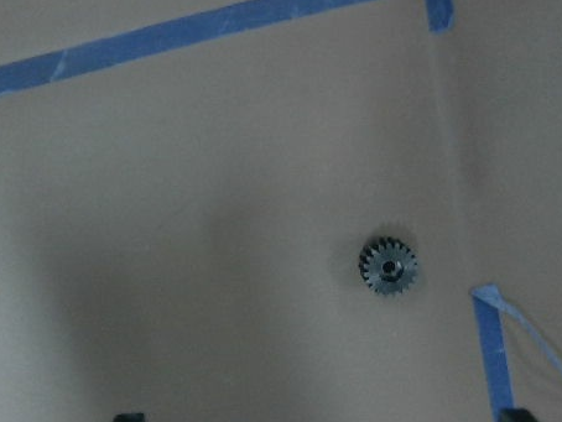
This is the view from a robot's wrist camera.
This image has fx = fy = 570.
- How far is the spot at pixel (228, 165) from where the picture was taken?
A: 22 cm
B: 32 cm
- A: 22 cm
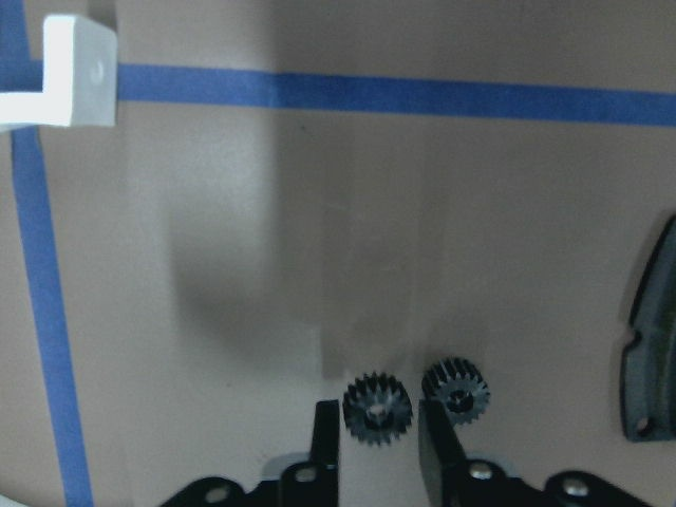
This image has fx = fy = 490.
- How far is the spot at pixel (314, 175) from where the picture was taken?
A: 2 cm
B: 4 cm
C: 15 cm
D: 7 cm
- C: 15 cm
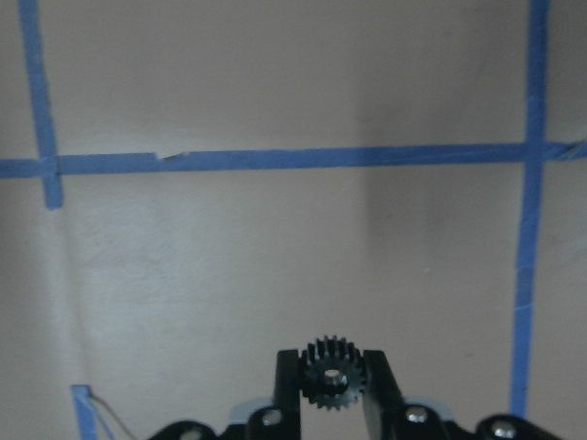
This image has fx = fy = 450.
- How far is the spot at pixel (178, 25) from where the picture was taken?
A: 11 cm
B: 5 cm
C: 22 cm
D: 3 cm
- C: 22 cm
